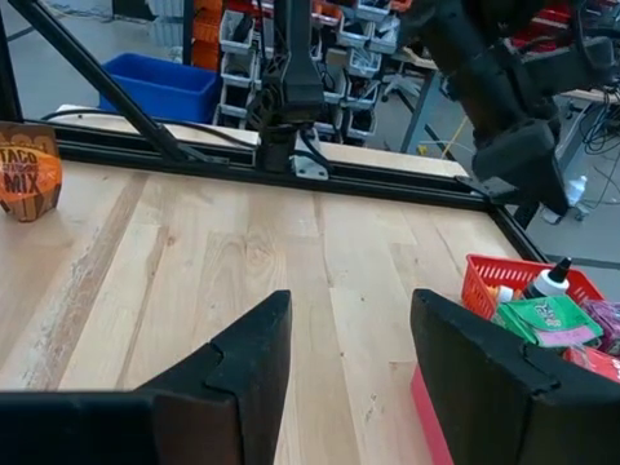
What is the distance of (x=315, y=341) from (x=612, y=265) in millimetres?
2487

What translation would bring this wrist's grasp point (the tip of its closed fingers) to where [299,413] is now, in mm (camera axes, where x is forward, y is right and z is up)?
(232, -19, -129)

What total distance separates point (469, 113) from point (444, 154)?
9.310 feet

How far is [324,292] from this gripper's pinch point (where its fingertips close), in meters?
0.36

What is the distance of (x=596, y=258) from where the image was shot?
2.29 metres

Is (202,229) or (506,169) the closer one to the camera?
(506,169)

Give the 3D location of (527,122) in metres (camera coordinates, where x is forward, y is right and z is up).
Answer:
(0.307, 0.160, 0.081)

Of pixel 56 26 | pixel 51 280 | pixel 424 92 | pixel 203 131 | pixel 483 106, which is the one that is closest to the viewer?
pixel 483 106

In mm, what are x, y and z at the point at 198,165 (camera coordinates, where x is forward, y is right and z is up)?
(599, -159, 95)

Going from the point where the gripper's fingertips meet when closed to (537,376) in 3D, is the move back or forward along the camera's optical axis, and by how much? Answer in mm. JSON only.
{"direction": "back", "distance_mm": 47}

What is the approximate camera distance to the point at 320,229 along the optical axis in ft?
1.84

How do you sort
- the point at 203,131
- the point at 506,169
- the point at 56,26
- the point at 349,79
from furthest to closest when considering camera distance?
the point at 349,79 → the point at 203,131 → the point at 56,26 → the point at 506,169

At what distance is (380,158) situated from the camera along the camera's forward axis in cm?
76.5

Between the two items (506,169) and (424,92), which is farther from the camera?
(424,92)

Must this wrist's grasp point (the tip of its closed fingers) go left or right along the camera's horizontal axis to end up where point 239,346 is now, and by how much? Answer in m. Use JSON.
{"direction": "left", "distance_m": 0.023}

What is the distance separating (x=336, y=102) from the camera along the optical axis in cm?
213.2

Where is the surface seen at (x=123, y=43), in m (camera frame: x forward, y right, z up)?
(3.572, -1.594, 1.618)

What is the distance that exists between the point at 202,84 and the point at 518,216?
6.582 ft

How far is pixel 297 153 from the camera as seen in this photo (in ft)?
2.15

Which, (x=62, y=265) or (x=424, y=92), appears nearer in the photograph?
(x=62, y=265)

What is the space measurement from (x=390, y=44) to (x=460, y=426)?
211.7 cm

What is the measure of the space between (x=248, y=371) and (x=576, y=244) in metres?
2.78

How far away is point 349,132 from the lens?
2251 mm

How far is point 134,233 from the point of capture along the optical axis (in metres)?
0.48

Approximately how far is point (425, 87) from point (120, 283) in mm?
2372

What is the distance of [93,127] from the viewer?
65.1cm

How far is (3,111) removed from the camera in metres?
0.52
